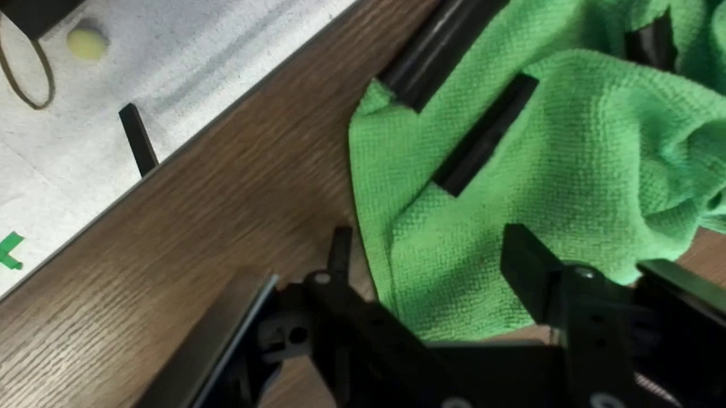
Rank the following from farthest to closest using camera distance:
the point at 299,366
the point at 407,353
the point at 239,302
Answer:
the point at 299,366 → the point at 239,302 → the point at 407,353

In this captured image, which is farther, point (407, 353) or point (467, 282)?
point (467, 282)

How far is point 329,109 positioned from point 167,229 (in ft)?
0.245

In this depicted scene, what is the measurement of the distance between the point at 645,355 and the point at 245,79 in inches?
33.34

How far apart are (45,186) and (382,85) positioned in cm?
94.6

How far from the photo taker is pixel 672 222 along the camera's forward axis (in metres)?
0.156

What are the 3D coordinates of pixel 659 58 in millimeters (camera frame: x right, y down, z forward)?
(99, -50, 140)

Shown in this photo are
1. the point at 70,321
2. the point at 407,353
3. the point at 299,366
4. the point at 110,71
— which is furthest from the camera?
the point at 110,71

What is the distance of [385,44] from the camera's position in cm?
14.4

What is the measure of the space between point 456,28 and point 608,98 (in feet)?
0.184

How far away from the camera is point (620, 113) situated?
0.141 metres

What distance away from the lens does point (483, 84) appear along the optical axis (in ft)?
0.492

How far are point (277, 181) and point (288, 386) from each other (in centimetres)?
10.3

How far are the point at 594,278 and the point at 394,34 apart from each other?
10.0cm

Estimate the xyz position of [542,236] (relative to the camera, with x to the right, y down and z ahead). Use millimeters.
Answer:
(69, 12, 162)

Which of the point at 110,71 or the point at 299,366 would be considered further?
the point at 110,71

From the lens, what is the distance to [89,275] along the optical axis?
155mm

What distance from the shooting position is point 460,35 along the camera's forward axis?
0.465 ft

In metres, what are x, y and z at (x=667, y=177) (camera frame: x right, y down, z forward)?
(0.111, -0.010, 0.153)

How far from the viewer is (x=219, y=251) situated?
16.1 cm

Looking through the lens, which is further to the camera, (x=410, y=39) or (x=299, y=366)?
(x=299, y=366)

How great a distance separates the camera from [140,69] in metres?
0.792

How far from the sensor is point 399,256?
0.165 metres
